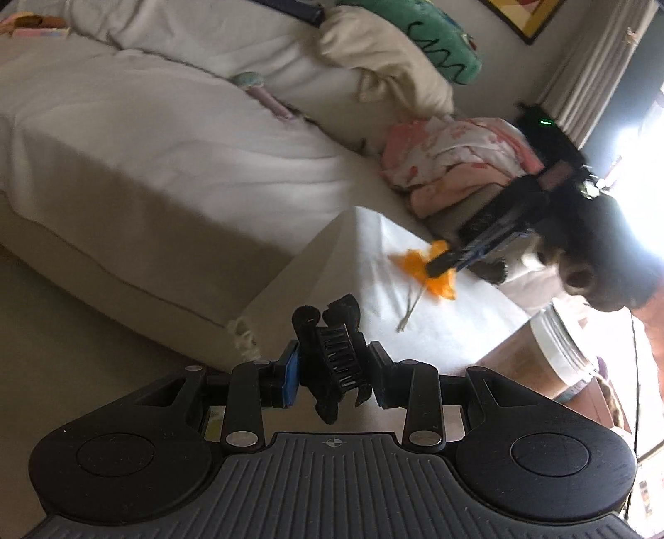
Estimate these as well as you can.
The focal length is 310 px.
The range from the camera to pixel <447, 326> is 29.3 cm.
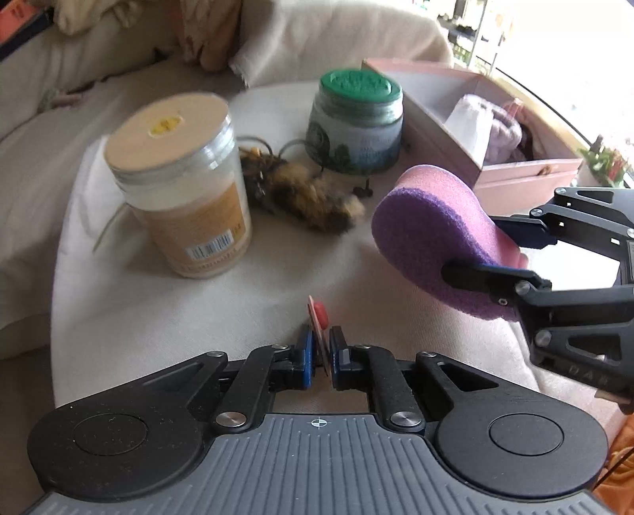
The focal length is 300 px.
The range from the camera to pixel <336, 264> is 20.7 cm.
